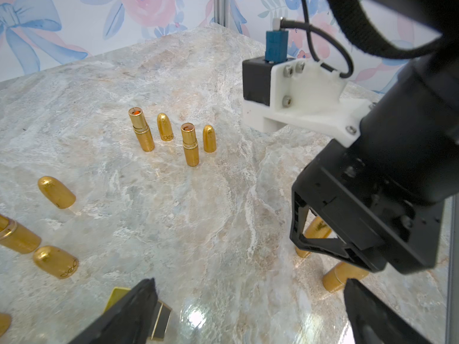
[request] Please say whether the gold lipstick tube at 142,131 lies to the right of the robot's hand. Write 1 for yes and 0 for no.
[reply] 0
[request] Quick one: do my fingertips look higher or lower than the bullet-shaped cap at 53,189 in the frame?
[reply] Lower
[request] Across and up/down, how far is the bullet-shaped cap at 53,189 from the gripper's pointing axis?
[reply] Left by 21.1 centimetres and down by 2.4 centimetres
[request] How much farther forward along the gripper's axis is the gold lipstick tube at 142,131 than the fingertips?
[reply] 20.5 centimetres
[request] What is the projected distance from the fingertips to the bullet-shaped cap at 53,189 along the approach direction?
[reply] 12.1 centimetres
